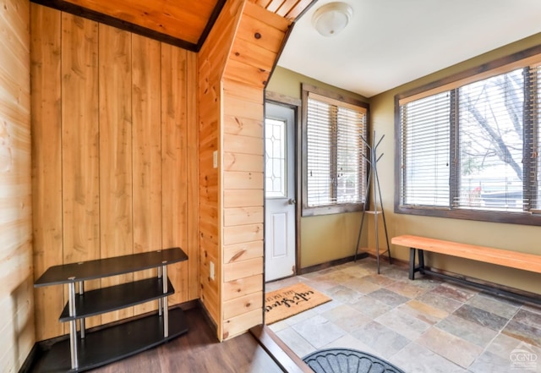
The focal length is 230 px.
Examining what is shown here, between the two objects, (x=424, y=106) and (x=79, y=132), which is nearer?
(x=79, y=132)

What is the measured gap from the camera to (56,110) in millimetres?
1562

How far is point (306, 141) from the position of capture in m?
3.08

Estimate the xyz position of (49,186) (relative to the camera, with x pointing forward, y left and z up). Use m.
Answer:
(1.54, 1.46, 0.00)

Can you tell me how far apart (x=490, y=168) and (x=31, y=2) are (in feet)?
13.7

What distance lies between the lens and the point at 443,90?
9.48 feet

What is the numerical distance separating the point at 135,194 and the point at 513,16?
3.46 metres

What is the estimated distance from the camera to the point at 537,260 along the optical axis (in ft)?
6.83

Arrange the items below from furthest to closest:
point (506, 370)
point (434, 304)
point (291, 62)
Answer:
point (291, 62)
point (434, 304)
point (506, 370)

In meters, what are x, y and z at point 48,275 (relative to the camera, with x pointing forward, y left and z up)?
(1.38, 1.32, -0.53)

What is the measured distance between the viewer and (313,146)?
3.17m

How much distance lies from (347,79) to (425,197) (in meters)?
1.88

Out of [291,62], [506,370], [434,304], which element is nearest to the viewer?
[506,370]

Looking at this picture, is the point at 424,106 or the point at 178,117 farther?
the point at 424,106

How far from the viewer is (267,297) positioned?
243cm

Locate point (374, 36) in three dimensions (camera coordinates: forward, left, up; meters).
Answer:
(2.22, -0.98, 1.42)

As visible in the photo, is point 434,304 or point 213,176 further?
point 434,304

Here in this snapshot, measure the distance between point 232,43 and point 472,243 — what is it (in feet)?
10.5

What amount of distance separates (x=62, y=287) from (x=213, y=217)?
108cm

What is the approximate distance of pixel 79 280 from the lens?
1.33 m

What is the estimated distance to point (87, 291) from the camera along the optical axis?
164 centimetres

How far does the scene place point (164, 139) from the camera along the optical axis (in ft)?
6.36

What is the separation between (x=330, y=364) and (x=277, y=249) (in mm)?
1436
